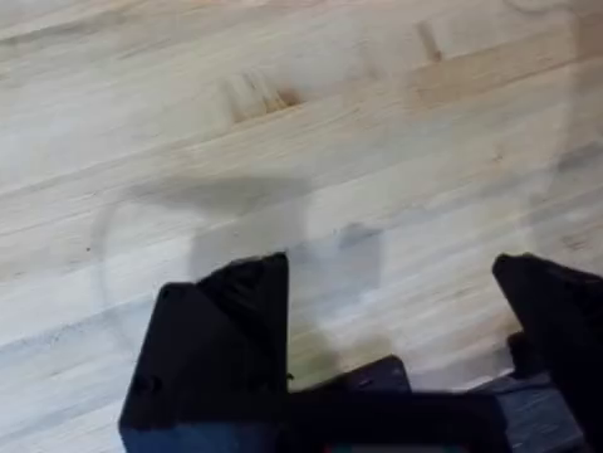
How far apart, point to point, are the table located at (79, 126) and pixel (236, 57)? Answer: 6.7 inches
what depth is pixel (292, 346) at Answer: 19.1 inches
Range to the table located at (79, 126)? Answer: 17.4 inches
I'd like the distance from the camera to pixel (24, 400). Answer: 17.3 inches
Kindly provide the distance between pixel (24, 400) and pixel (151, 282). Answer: 6.6 inches
